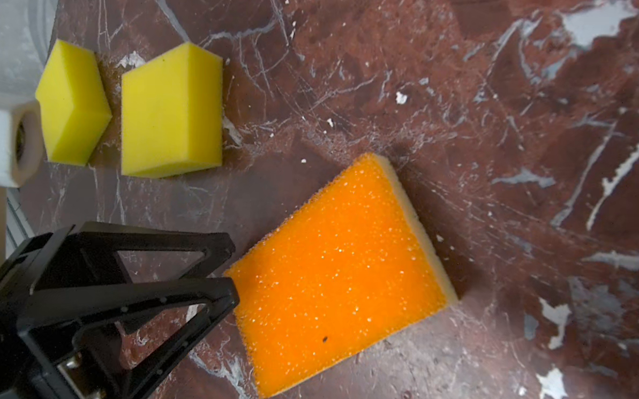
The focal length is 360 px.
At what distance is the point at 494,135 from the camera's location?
0.143m

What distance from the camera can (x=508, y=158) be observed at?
0.139 m

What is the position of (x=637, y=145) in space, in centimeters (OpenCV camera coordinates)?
(10.8, -1.7, 11.3)

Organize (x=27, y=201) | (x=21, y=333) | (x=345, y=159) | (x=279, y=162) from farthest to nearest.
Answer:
1. (x=27, y=201)
2. (x=279, y=162)
3. (x=345, y=159)
4. (x=21, y=333)

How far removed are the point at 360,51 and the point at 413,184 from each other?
72 millimetres

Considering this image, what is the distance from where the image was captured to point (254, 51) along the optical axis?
0.241 m

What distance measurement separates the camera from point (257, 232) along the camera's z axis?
9.01 inches

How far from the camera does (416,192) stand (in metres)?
0.163

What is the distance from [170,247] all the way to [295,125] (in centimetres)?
9.8

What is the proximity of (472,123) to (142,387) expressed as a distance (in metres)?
0.186

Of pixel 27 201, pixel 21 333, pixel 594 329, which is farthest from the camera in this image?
pixel 27 201

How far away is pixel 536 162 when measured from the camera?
13.2cm

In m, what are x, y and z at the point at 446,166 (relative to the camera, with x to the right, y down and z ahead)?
(0.056, -0.013, 0.155)

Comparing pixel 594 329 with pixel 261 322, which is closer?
pixel 594 329

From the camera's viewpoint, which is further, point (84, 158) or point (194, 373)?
point (84, 158)

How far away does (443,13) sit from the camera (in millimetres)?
160

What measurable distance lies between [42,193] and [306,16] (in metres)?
0.418

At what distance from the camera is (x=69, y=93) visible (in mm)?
349

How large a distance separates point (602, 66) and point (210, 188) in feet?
0.748

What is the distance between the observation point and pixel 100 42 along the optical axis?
15.24 inches

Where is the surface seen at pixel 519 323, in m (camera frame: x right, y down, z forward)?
(0.078, 0.045, 0.132)

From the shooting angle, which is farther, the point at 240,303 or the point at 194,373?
the point at 194,373

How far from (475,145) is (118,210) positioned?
12.46 inches
